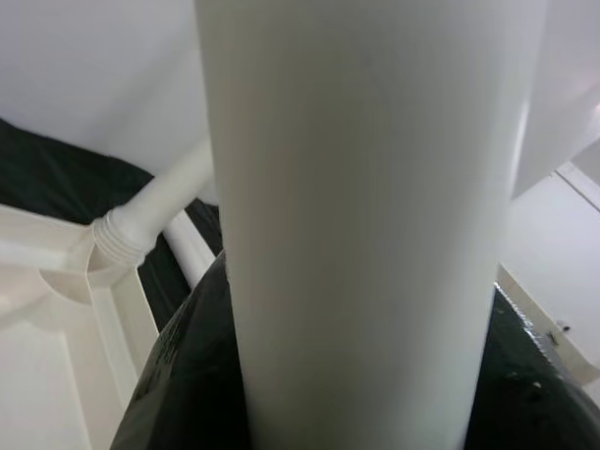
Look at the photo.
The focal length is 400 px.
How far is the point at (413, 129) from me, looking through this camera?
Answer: It's about 46 mm away.
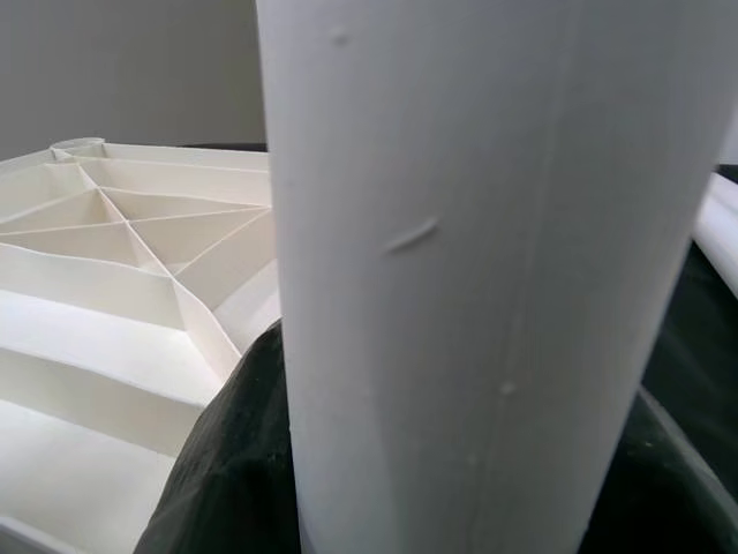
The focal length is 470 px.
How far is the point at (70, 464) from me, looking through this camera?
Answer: It's about 168 mm away.
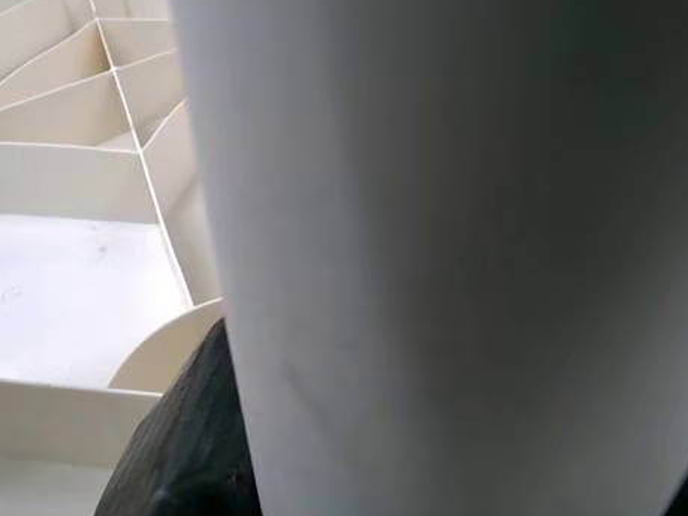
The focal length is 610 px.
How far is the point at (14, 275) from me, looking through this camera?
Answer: It's about 262 mm away.
